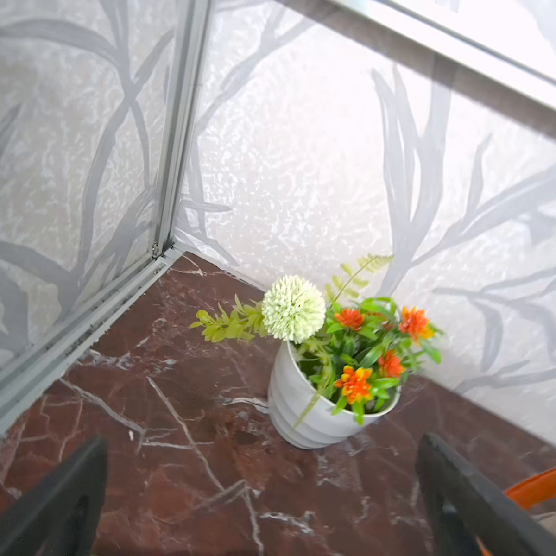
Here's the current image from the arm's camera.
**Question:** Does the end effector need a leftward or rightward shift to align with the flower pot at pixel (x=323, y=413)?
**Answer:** Right.

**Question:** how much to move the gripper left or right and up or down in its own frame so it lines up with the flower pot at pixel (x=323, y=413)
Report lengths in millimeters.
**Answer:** Right by 59 millimeters, then down by 150 millimeters.

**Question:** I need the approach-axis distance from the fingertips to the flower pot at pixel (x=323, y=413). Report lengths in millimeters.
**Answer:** 142 millimeters.

